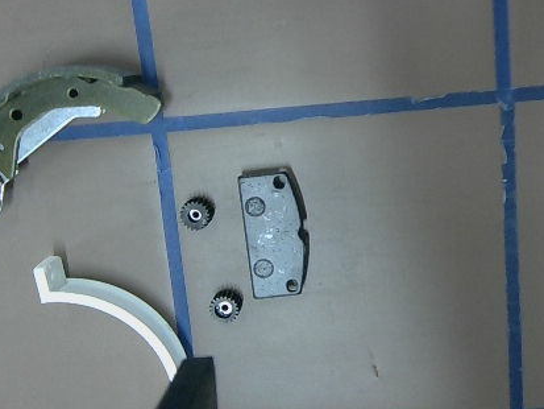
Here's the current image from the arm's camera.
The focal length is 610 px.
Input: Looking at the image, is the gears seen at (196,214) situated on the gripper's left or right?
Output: left
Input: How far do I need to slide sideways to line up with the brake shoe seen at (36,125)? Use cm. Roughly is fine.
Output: 22 centimetres to the left
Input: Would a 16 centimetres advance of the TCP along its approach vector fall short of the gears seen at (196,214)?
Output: yes
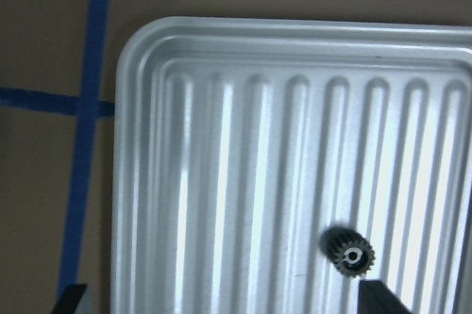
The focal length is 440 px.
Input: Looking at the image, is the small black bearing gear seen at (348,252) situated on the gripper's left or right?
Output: right
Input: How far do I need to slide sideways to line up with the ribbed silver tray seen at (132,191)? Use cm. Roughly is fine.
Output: 4 centimetres to the left
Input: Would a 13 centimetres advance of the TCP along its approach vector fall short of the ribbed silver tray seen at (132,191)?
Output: no
